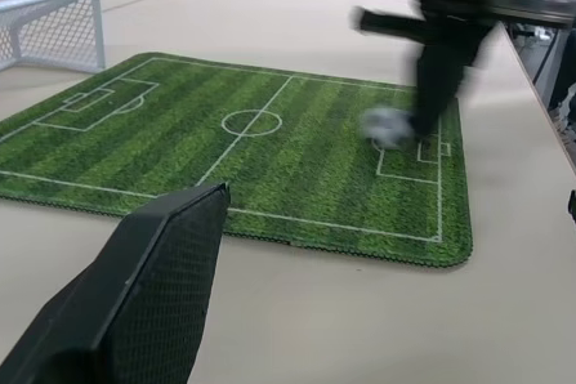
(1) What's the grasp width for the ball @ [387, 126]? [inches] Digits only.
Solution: 1.1
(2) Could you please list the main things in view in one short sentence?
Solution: In view are a green soccer-field mat, a small white goal with a net, a blurry grey and white ball, black gripper parts and a pale tabletop.
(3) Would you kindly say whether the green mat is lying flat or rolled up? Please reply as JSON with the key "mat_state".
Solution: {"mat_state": "flat"}
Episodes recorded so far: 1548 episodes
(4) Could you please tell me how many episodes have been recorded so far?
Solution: 1548 episodes
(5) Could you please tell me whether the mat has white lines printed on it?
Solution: Yes, the mat has white lines printed on it.
